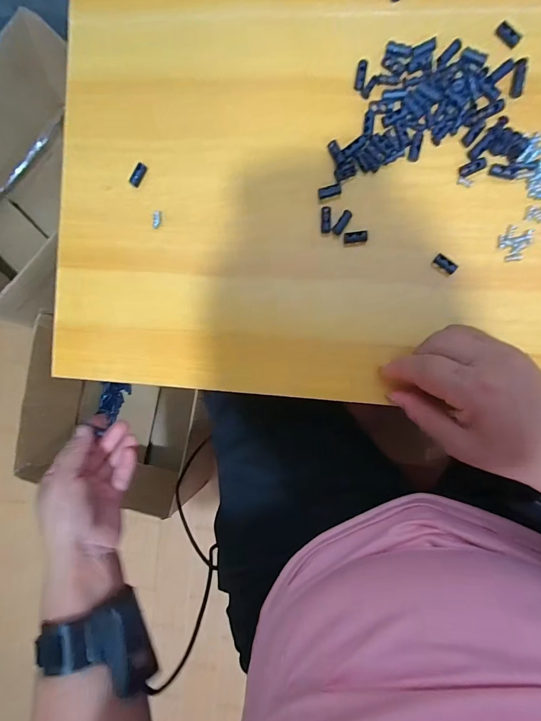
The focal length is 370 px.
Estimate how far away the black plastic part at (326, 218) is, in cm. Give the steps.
Edge pixels: (325, 206), (325, 234)
Physical size ≈ 2.2 cm
Size in the image = 234 − 206 = 28 px
Depth = focal length × physical size / size in the image = 370 × 2.2 / 28 = 29.1 cm
